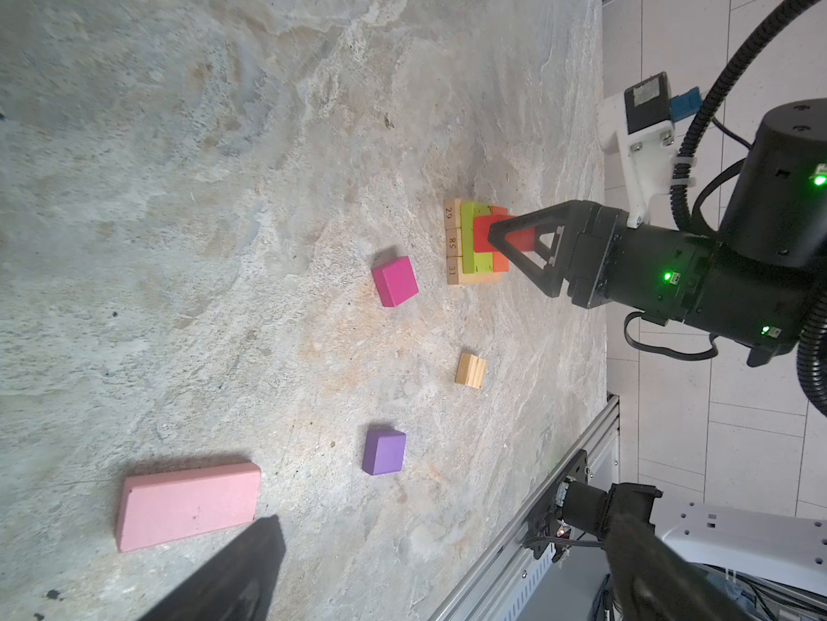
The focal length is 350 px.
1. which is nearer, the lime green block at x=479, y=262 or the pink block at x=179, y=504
The pink block.
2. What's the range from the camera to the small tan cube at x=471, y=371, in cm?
~35.8 centimeters.
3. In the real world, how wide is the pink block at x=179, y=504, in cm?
~3.3 centimeters.
